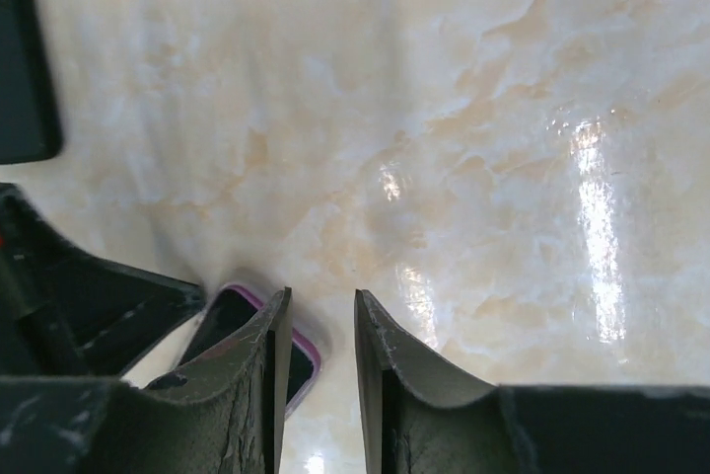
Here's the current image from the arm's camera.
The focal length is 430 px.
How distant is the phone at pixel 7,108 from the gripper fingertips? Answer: The phone at pixel 7,108 is 25.6 centimeters away.
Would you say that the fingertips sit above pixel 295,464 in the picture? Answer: Yes.
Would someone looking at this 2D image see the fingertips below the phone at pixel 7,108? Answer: Yes.
